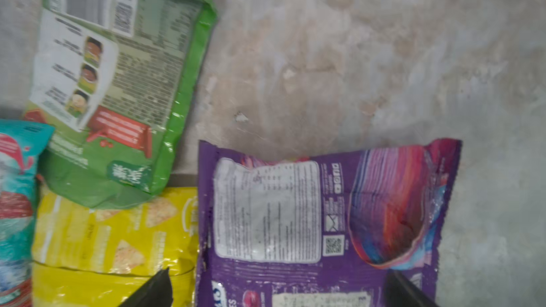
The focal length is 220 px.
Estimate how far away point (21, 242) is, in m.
0.16
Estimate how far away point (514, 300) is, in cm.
15.7
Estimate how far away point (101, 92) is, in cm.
14.8
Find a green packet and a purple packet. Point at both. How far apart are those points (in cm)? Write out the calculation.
Green packet: at (126, 25), depth: about 14.2 cm
Purple packet: at (307, 225), depth: about 12.4 cm
Gap in the image plane: about 16.0 cm
Depth gap = 14.2 - 12.4 = 1.8 cm
Straight-line distance = sqrt(gap in the image plane^2 + depth gap^2) = sqrt(16.0^2 + 1.8^2) = 16.1 cm
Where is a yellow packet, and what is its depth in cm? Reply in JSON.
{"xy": [143, 239], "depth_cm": 14.5}
